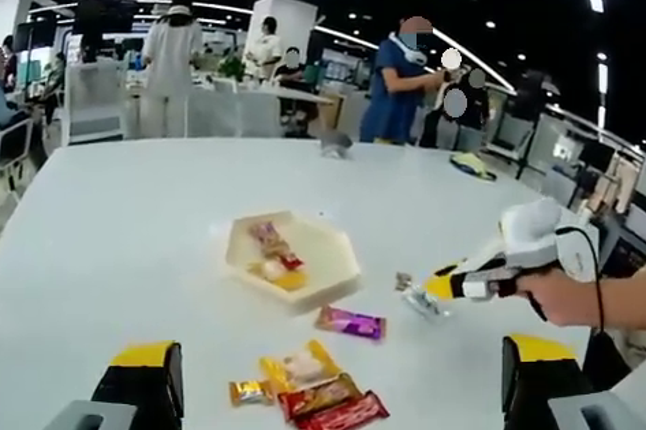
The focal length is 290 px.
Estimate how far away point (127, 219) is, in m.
0.426
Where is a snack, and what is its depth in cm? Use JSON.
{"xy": [333, 320], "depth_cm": 34.6}
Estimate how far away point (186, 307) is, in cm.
31.0
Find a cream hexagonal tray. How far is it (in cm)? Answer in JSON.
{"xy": [324, 249], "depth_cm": 48.6}
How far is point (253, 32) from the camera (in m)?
5.006
